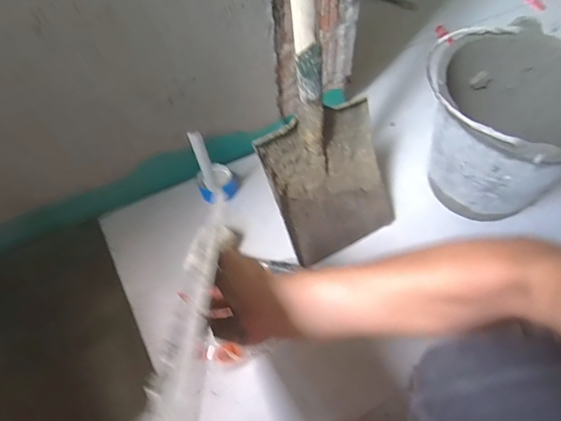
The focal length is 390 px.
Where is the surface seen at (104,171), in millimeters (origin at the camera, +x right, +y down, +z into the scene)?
(-325, -67, 794)

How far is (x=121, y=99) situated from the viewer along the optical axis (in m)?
0.719

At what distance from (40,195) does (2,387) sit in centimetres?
31.9

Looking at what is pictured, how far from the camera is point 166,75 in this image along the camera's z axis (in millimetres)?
710

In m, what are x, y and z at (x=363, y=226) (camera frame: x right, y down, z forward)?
(0.172, 0.035, 0.767)

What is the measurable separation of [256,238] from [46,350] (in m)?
0.426

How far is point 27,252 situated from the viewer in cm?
71.7

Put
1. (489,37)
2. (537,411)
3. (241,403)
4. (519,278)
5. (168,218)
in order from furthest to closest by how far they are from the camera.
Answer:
(168,218) → (489,37) → (241,403) → (519,278) → (537,411)

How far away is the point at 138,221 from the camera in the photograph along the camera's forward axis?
85.9 cm

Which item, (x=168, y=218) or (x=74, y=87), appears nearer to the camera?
(x=74, y=87)

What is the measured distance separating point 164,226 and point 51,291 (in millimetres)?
249

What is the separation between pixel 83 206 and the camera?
79.0 cm

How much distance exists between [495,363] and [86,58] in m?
0.681

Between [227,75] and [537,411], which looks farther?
[227,75]

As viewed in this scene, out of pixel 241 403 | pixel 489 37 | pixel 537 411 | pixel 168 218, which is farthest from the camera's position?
pixel 168 218

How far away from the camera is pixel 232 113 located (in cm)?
80.8

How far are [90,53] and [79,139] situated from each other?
0.512ft

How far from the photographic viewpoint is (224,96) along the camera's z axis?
0.776 metres

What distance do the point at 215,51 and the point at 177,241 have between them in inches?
16.01

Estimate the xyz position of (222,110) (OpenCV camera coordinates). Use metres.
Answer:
(-0.105, -0.187, 0.794)

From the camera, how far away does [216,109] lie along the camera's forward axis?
0.789 metres

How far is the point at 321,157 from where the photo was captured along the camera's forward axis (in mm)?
694
